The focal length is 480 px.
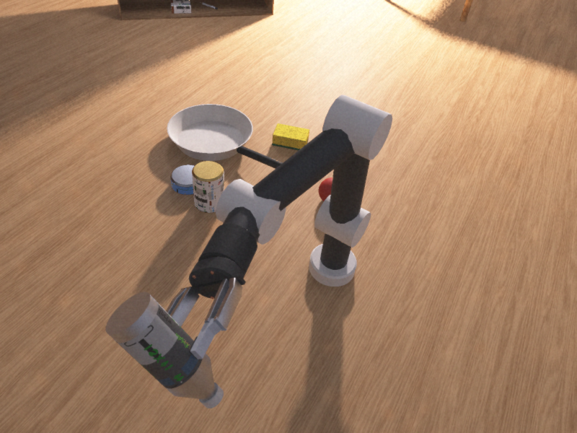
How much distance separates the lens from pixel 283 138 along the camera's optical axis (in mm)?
1372

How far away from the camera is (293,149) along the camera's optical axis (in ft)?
4.565

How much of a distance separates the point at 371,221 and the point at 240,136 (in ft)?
1.543

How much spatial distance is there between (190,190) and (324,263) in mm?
402

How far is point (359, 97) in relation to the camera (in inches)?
64.02

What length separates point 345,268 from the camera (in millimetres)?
1047

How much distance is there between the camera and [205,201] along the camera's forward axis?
114.9cm

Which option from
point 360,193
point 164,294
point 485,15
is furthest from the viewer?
point 485,15

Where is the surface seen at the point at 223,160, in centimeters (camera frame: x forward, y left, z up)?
(133.0, 18.1, 15.5)

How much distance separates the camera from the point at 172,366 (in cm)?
55.8

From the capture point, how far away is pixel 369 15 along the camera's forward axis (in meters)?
2.129

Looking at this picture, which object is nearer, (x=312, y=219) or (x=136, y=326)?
(x=136, y=326)

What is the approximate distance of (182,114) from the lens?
1.408 meters

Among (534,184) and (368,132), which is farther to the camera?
(534,184)

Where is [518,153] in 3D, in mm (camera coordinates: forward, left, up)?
(1472, -706, 193)

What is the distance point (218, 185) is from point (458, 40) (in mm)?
1420

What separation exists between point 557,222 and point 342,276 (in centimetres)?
64.4
